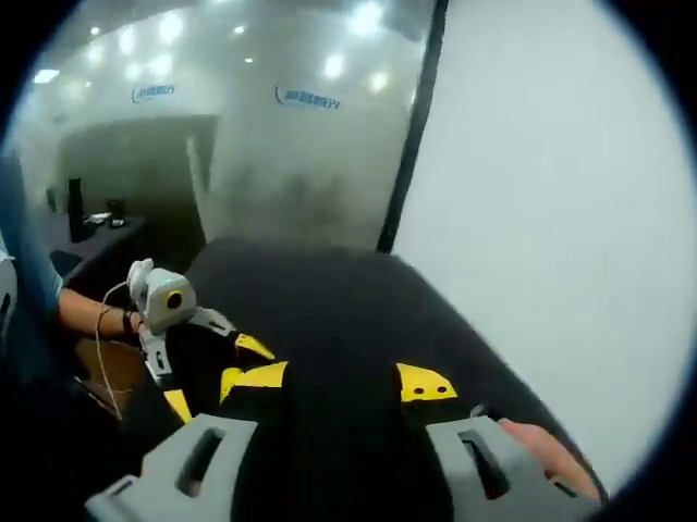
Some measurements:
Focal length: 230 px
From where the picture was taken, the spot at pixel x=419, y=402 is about 7.1 centimeters away.
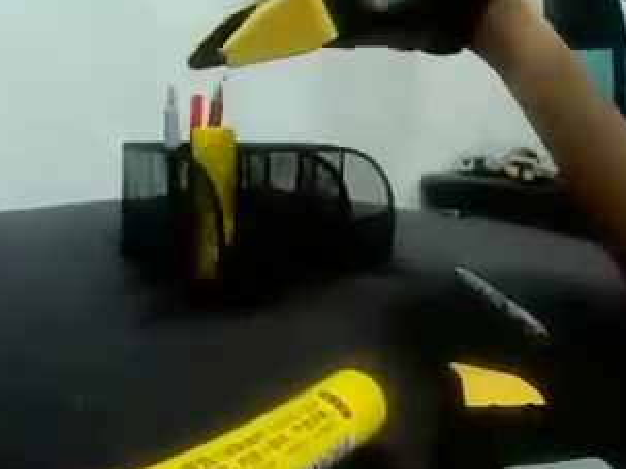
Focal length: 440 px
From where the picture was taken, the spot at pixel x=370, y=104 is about 106.4 centimeters away.
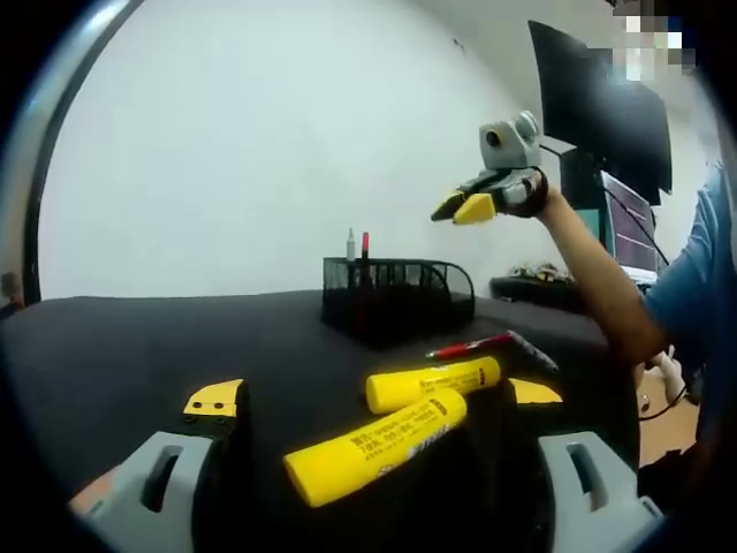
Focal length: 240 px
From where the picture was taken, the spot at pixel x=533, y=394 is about 8.2 centimeters away.
